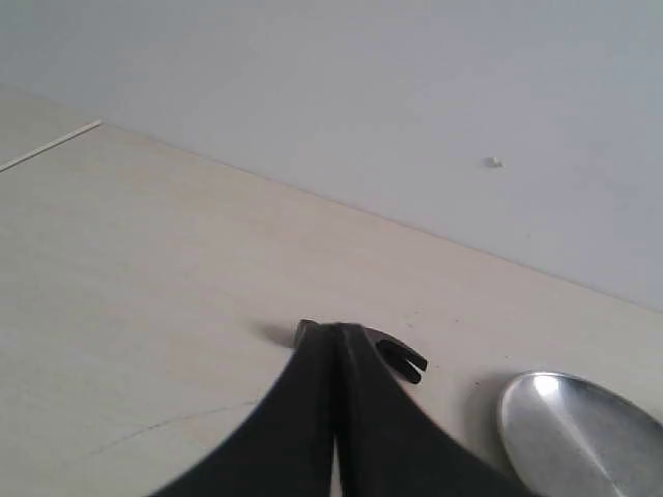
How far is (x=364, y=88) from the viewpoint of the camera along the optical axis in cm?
61.6

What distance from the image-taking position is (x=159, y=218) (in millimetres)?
523

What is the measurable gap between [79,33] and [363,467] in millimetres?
704

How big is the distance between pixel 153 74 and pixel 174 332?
15.34 inches

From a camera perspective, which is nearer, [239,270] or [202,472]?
[202,472]

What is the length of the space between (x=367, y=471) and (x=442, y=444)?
0.043 feet

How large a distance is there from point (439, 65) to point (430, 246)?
223mm

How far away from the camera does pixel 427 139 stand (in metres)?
0.634

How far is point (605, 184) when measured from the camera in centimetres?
62.8

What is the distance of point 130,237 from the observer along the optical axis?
480 millimetres

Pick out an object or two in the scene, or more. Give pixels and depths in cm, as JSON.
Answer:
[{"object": "plate", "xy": [581, 434], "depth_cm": 42.3}, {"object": "hammer", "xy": [403, 358], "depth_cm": 43.5}]

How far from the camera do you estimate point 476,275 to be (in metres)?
0.628

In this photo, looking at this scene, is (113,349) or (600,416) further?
(600,416)

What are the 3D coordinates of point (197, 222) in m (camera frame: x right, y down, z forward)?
(-0.140, -0.004, 0.539)

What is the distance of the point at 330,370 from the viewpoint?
0.093 metres

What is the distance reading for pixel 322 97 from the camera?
629mm

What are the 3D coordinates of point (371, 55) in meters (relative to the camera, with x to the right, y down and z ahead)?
(0.048, -0.198, 0.596)

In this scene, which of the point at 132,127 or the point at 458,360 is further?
the point at 132,127
